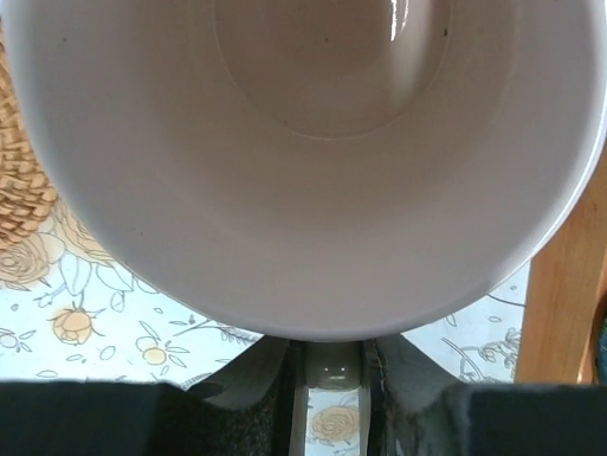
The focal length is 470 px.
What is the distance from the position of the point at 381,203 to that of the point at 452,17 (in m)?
0.058

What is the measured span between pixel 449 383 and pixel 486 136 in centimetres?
5.1

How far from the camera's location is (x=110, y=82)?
91 millimetres

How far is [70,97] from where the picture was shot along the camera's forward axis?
0.268ft

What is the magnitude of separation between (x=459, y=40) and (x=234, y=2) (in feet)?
0.210

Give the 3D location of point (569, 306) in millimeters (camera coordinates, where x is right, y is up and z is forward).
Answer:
(116, -34, 192)

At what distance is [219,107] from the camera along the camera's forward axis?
12.6 cm

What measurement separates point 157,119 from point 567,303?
0.597 feet

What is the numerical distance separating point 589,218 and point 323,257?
0.135 m

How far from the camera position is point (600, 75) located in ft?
0.233

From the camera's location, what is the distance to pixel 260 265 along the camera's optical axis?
3.67 inches

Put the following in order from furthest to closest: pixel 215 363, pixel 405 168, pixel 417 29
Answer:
pixel 215 363 → pixel 417 29 → pixel 405 168

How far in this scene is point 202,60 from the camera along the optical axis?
0.125m

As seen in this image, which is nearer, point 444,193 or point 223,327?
point 444,193

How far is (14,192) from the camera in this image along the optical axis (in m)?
0.185

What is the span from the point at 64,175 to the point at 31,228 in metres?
0.132

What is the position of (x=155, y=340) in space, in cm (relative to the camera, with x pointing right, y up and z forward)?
(-6.9, -5.3, 22.1)

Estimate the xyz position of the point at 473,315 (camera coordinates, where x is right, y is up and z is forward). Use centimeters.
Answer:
(8.7, -4.5, 23.0)

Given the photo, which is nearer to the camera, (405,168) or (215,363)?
(405,168)

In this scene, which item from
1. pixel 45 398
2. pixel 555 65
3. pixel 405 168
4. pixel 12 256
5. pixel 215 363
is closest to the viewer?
pixel 45 398

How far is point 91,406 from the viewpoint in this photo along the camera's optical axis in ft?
0.110

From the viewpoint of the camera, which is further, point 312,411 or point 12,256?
point 312,411

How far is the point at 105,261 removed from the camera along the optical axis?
20.4 centimetres
